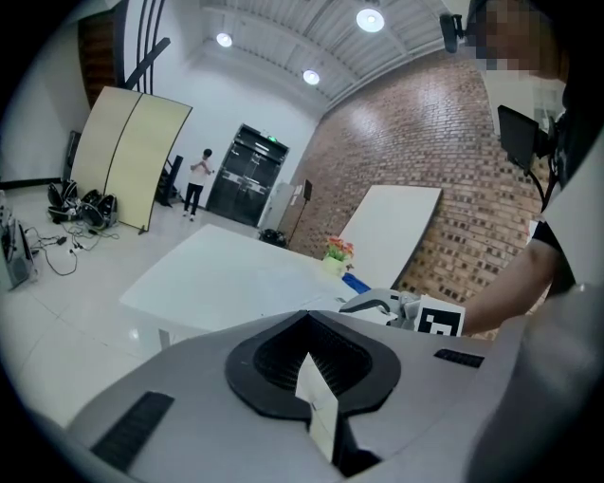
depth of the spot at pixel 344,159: 2.54 m
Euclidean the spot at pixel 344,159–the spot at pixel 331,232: 1.55 m
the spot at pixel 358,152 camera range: 2.23 m
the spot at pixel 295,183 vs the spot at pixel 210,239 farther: The spot at pixel 295,183
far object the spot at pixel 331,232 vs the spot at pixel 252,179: The spot at pixel 252,179
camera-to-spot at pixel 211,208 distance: 4.41 m
